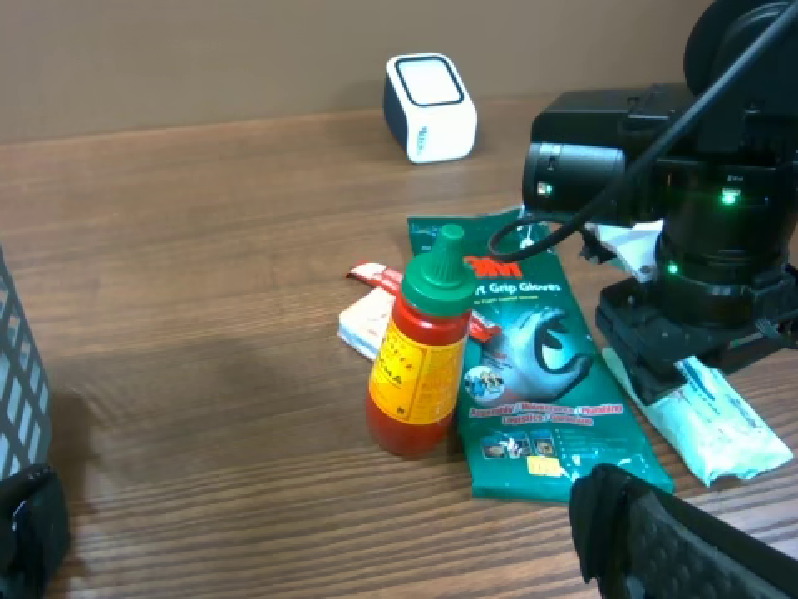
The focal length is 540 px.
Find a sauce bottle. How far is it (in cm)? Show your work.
Pixel: (416, 375)
Endpoints: (387, 329), (465, 349)
Apparent size = √((465 - 387)² + (349 - 329)²) = 81 px
True size ≈ 4.7 cm
Distance from the camera = focal length · true size / apparent size = 540 · 4.7 / 81 = 31.3 cm
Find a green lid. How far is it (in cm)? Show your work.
Pixel: (438, 277)
Endpoints: (403, 281), (467, 266)
Apparent size = √((467 - 403)² + (281 - 266)²) = 66 px
True size ≈ 3.6 cm
Distance from the camera = focal length · true size / apparent size = 540 · 3.6 / 66 = 29.5 cm
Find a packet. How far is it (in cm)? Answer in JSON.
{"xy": [549, 425], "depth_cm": 38.5}
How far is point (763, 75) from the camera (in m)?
0.206
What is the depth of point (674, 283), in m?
0.306
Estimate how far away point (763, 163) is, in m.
0.235
